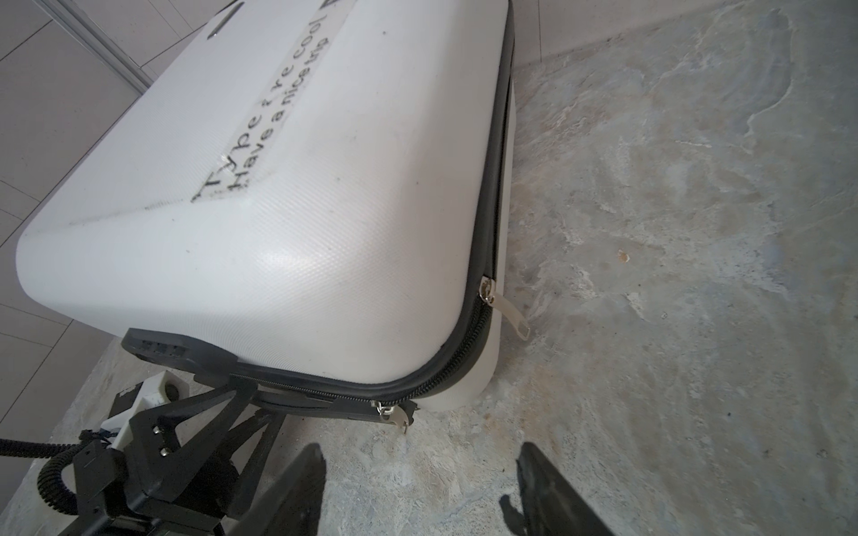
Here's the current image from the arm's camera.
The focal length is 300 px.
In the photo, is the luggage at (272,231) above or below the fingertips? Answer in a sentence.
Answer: The luggage at (272,231) appears above the fingertips in the photo.
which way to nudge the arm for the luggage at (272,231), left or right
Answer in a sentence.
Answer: Compared with the jaws, the luggage at (272,231) is off to the left.
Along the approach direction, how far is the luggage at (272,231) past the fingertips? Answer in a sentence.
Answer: In the gripper's forward direction, the gap from the tips to the luggage at (272,231) measures 3.0 centimetres.
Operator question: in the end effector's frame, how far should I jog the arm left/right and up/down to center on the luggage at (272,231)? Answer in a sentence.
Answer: The alignment correction needed for the luggage at (272,231) in the end effector's frame is 4.3 centimetres left and 6.0 centimetres up.
